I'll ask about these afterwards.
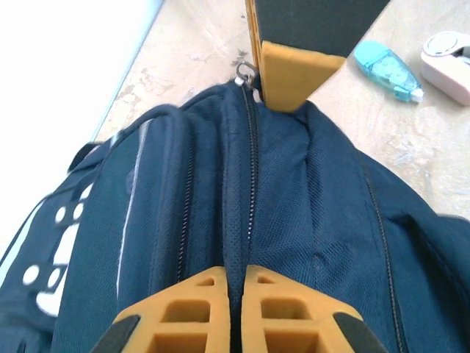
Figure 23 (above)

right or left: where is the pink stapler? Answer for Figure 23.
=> right
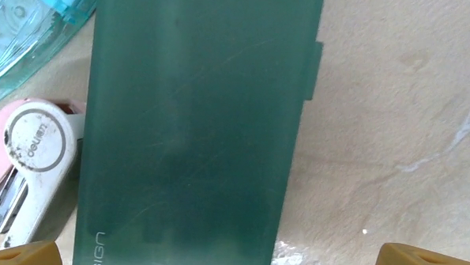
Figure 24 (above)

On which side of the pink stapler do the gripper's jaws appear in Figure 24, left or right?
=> right
